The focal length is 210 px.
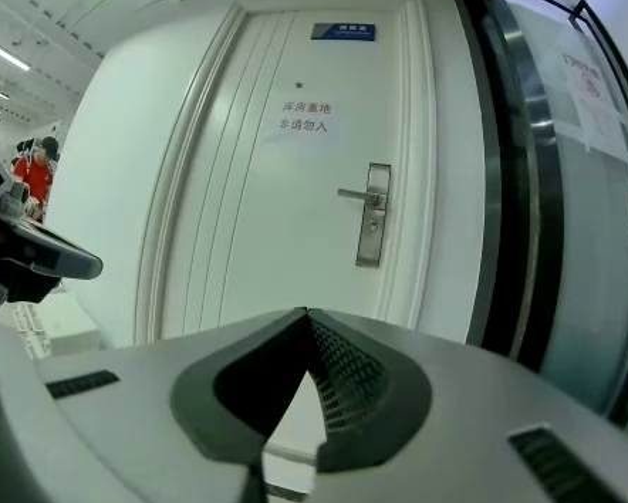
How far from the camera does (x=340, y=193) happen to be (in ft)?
2.051

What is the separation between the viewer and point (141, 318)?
2.538 feet

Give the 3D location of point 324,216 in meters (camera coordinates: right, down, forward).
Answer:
(0.036, -0.113, 0.698)

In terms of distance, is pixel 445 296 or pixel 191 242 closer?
pixel 445 296

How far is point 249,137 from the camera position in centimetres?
74.0

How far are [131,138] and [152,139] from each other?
0.190 metres

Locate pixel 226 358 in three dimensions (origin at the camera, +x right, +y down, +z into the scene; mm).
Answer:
(-30, 39, 71)

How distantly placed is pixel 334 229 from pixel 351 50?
783mm

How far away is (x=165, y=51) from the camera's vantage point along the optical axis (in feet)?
2.535

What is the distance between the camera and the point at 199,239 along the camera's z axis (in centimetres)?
77.5

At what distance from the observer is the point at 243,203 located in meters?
0.744

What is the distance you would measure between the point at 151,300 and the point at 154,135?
742 mm

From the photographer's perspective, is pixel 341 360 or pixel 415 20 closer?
pixel 341 360

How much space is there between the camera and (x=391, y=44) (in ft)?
2.087

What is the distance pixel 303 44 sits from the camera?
27.48 inches

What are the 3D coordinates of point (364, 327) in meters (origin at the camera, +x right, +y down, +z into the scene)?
(0.022, 0.035, 0.096)

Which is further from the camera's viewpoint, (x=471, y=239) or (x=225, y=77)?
(x=225, y=77)

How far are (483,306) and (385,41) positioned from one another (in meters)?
1.093

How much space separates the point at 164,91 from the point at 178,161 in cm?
45.8

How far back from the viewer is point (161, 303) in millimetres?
803

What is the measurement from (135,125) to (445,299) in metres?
1.541
